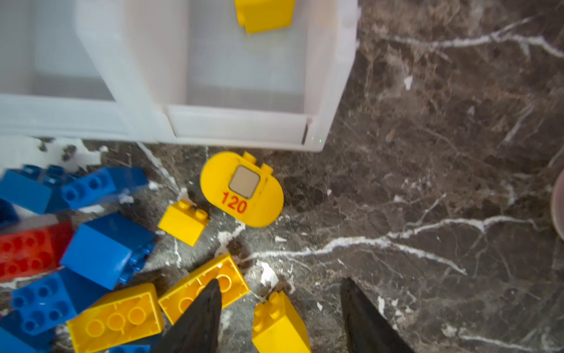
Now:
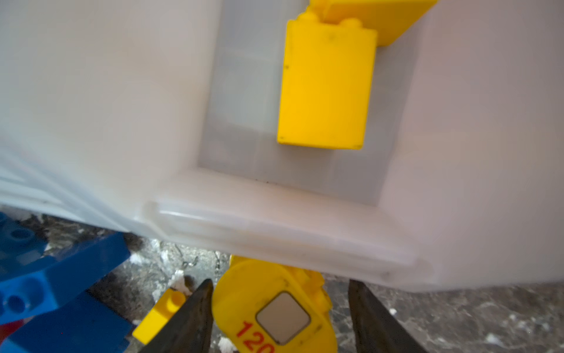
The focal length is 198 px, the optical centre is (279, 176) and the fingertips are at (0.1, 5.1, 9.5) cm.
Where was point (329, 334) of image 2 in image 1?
[274, 181]
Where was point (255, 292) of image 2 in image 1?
[224, 172]
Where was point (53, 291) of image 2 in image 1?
[112, 179]
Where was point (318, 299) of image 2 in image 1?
[263, 167]
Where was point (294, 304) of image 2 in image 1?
[247, 171]
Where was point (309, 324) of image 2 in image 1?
[260, 179]
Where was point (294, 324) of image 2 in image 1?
[251, 183]
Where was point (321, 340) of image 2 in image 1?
[270, 187]
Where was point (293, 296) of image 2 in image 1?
[245, 166]
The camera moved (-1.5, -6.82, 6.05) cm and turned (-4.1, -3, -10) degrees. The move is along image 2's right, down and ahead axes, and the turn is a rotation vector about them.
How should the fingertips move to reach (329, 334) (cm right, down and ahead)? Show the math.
Same point in image 1: (274, 181)
Lens distortion: small
Corrected for the turn = (274, 181) rotated by (4.1, 3, 10) degrees = (285, 167)
Disparity in y = 167 − 334 = -167 px
Pixels from centre = 167 − 176 = -9 px
Depth = (focal length × move down − pixels from centre × move ahead) / disparity = (198 × (-6.82) − (-9) × 6.05) / (-167) = (-1350.36 − (-54.45)) / (-167) = -1295.91 / (-167) = 7.8 cm
Right of the camera ≈ 2.0 cm
Down from the camera ≈ 5.8 cm
From the fingertips = (right, down, depth) − fingertips = (2.0, 5.8, 7.8) − (0.1, 5.1, 9.5) = (1.9, 0.7, -1.7) cm
Would closing now pinch that exact spot? yes
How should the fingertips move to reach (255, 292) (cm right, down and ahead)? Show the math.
Same point in image 1: (224, 172)
Lens distortion: small
Corrected for the turn = (224, 172) rotated by (4.1, 3, 10) degrees = (237, 149)
Disparity in y = 149 − 292 = -143 px
Pixels from centre = 149 − 176 = -27 px
Depth = (focal length × move down − pixels from centre × move ahead) / disparity = (198 × (-6.82) − (-27) × 6.05) / (-143) = (-1350.36 − (-163.35)) / (-143) = -1187.01 / (-143) = 8.3 cm
Right of the camera ≈ -1.0 cm
Down from the camera ≈ 4.5 cm
From the fingertips = (right, down, depth) − fingertips = (-1.0, 4.5, 8.3) − (0.1, 5.1, 9.5) = (-1.1, -0.6, -1.2) cm
Would closing now pinch that exact spot? maybe
